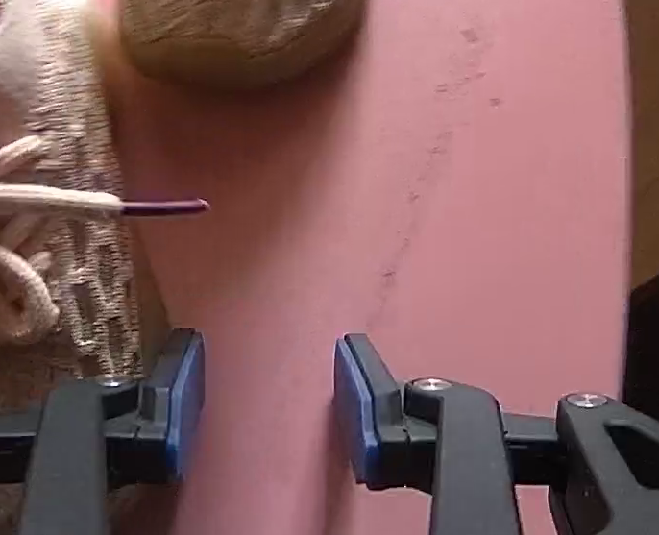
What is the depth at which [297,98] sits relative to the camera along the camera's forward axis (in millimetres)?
195

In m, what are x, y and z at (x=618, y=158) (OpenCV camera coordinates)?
(0.083, -0.029, 0.192)

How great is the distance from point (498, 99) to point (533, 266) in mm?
50

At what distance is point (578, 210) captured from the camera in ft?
0.615

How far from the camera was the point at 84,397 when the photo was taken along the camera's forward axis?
0.091m

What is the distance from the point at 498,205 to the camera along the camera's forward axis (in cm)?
18.7

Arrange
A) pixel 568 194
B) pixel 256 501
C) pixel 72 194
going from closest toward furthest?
pixel 72 194 → pixel 256 501 → pixel 568 194

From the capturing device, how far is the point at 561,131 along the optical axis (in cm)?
19.4

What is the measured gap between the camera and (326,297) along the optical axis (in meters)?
0.179

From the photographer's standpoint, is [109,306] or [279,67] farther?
[279,67]

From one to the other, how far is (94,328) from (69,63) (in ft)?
0.184

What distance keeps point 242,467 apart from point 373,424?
0.071 m

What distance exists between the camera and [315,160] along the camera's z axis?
0.623 ft

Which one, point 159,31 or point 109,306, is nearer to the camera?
point 109,306

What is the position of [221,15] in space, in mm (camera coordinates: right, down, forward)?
(-27, -63, 172)

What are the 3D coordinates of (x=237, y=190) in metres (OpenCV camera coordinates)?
(-0.024, -0.020, 0.187)

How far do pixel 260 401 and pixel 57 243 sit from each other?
0.206 ft

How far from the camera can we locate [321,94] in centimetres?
19.6

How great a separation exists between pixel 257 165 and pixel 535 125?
79 mm

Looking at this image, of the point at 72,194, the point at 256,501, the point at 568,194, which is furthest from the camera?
the point at 568,194

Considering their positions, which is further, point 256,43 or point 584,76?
point 584,76

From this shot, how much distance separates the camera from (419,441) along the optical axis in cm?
9.9
